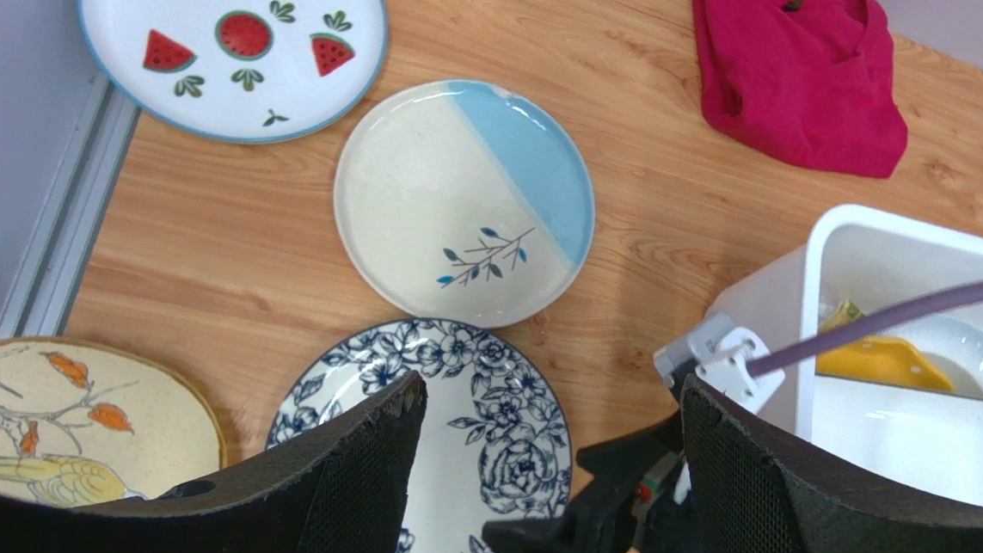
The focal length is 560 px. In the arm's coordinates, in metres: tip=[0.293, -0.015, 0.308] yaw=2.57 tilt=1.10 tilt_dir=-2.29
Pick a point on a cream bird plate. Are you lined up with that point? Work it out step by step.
Cream bird plate: at (86, 413)
Spot straight below the gripper: (450, 412)
Gap right in the image ≈ -0.235 m
Gap up in the image ≈ -0.005 m
Image right, in the arm's axes = (cos(yaw), sin(yaw)) = (cos(2.57), sin(2.57)) = (-0.841, 0.541)
Image up, in the arm's axes = (-sin(yaw), cos(yaw)) = (-0.541, -0.841)
Move = gap right × image right + gap up × image up = -0.235 × (-0.841, 0.541) + (-0.005) × (-0.541, -0.841) = (0.200, -0.123) m
Goal = tip + move = (0.293, -0.015) + (0.200, -0.123) = (0.493, -0.138) m
Length of the move = √(0.200² + (-0.123)²) = 0.235 m
Lined up (within 0.02 m)? 0.235 ≥ 0.02, so no
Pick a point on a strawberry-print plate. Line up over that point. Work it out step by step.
Strawberry-print plate: at (235, 58)
Spot straight below the gripper: (450, 412)
Gap right in the image ≈ -0.175 m
Gap up in the image ≈ 0.262 m
Image right, in the arm's axes = (cos(yaw), sin(yaw)) = (cos(2.57), sin(2.57)) = (-0.841, 0.541)
Image up, in the arm's axes = (-sin(yaw), cos(yaw)) = (-0.541, -0.841)
Move = gap right × image right + gap up × image up = -0.175 × (-0.841, 0.541) + 0.262 × (-0.541, -0.841) = (0.005, -0.315) m
Goal = tip + move = (0.293, -0.015) + (0.005, -0.315) = (0.298, -0.330) m
Length of the move = √(0.005² + (-0.315)²) = 0.315 m
Lined up already (within 0.02 m)? 0.315 ≥ 0.02, so no
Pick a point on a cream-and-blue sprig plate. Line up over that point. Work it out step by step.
Cream-and-blue sprig plate: at (463, 200)
Spot straight below the gripper: (450, 412)
Gap right in the image ≈ 0.003 m
Gap up in the image ≈ 0.169 m
Image right, in the arm's axes = (cos(yaw), sin(yaw)) = (cos(2.57), sin(2.57)) = (-0.841, 0.541)
Image up, in the arm's axes = (-sin(yaw), cos(yaw)) = (-0.541, -0.841)
Move = gap right × image right + gap up × image up = 0.003 × (-0.841, 0.541) + 0.169 × (-0.541, -0.841) = (-0.094, -0.141) m
Goal = tip + move = (0.293, -0.015) + (-0.094, -0.141) = (0.199, -0.156) m
Length of the move = √((-0.094)² + (-0.141)²) = 0.169 m
Lined up already (within 0.02 m)? 0.169 ≥ 0.02, so no
